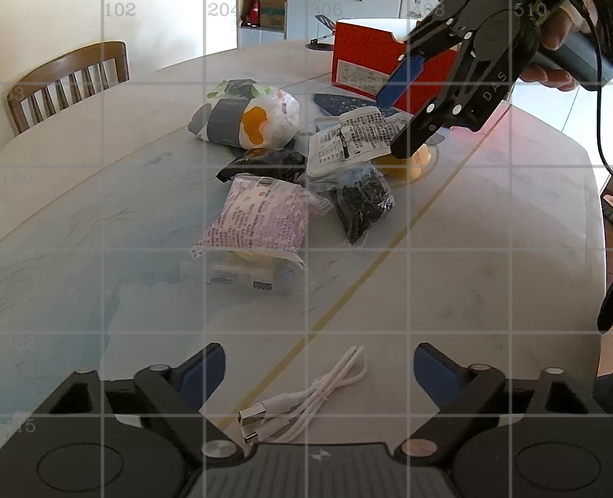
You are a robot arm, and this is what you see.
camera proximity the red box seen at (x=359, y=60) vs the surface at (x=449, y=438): the surface at (x=449, y=438)
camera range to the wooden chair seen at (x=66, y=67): 32 inches
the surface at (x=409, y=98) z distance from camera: 17 inches
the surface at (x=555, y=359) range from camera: 7 inches
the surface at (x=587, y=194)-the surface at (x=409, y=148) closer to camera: the surface at (x=409, y=148)
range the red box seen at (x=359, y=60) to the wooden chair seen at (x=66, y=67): 40 inches
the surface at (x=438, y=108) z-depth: 7 inches
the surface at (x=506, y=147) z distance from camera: 15 inches
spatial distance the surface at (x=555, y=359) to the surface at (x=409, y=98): 15 inches
